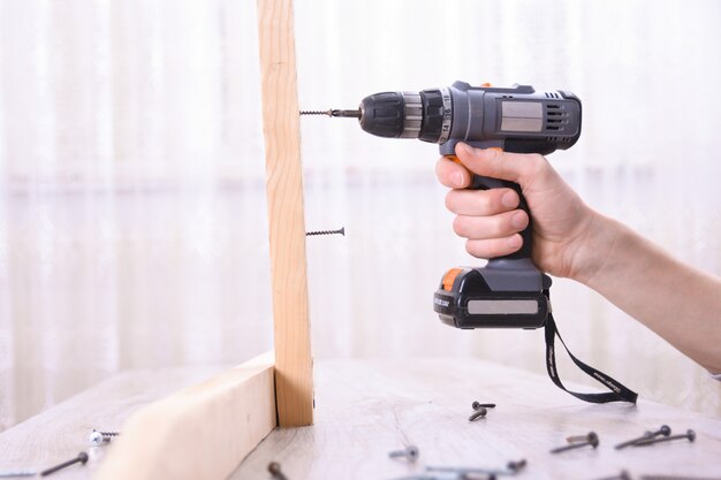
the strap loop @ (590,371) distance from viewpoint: 865mm
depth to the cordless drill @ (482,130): 853mm
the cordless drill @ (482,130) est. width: 205mm
